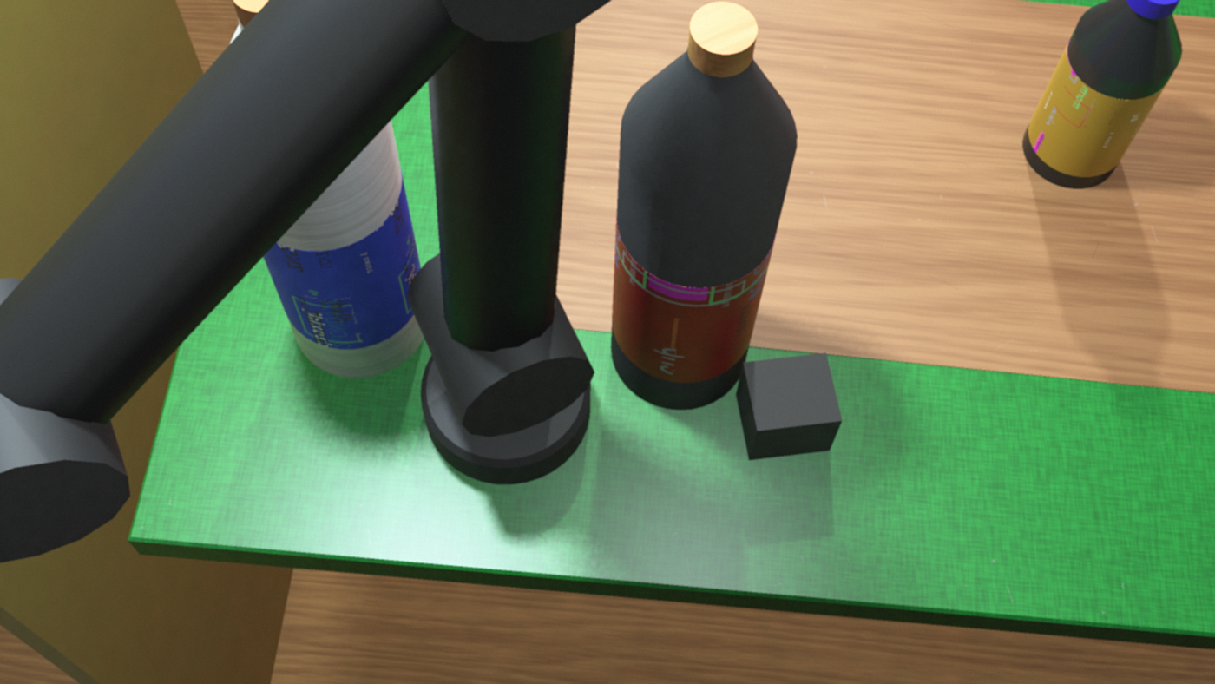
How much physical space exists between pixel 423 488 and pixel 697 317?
0.209m

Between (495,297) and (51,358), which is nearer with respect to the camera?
(51,358)

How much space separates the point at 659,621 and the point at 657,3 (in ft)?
3.143

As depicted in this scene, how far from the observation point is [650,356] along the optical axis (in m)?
0.806

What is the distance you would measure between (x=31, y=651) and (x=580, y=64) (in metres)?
1.178

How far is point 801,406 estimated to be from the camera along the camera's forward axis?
81.4 cm

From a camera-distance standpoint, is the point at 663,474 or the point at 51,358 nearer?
the point at 51,358

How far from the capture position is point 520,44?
1.685ft

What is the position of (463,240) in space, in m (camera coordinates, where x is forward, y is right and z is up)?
(0.637, -0.067, 0.047)

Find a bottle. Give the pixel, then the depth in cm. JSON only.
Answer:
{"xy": [698, 213], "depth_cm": 66.0}

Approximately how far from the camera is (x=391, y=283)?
791 mm

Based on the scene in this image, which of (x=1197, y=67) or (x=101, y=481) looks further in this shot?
(x=1197, y=67)

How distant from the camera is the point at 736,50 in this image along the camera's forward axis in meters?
0.599

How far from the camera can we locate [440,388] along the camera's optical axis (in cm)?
82.7

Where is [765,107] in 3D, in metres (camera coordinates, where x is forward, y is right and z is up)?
(0.640, 0.074, 0.110)

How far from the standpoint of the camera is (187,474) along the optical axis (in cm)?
83.5

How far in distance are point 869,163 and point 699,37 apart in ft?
1.236

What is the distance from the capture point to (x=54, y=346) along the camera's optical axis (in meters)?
0.506
